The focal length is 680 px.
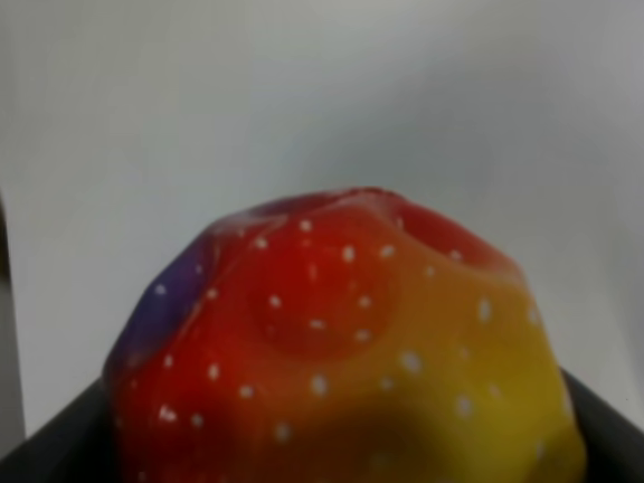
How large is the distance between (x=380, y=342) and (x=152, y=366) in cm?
2.6

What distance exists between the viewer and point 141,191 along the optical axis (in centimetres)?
28.0

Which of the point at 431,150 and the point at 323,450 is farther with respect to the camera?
the point at 431,150

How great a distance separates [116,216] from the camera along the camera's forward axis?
0.914 feet

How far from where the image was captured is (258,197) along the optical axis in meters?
0.275

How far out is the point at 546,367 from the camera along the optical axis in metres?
0.113

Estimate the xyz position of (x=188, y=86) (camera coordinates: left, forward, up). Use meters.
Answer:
(0.056, 0.285, 0.065)

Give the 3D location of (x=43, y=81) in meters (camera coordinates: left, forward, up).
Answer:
(0.118, 0.290, 0.068)

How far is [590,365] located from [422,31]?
0.147 m

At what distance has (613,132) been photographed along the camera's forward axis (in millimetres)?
268

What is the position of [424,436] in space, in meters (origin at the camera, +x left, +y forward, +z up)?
(-0.010, 0.068, -0.019)

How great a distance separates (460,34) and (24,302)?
0.680 ft

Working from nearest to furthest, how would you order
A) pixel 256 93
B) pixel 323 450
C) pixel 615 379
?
1. pixel 323 450
2. pixel 615 379
3. pixel 256 93

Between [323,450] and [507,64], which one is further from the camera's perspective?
[507,64]

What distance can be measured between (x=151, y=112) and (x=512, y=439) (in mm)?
242

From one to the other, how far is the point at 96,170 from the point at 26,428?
106 mm

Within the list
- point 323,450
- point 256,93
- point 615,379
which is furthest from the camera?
point 256,93

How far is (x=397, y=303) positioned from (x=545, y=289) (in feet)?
0.668

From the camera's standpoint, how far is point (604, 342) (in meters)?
0.255

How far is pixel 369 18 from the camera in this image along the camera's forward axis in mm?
285

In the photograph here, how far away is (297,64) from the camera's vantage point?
0.284 m

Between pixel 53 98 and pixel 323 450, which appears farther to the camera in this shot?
pixel 53 98

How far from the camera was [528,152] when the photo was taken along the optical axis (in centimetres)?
26.9
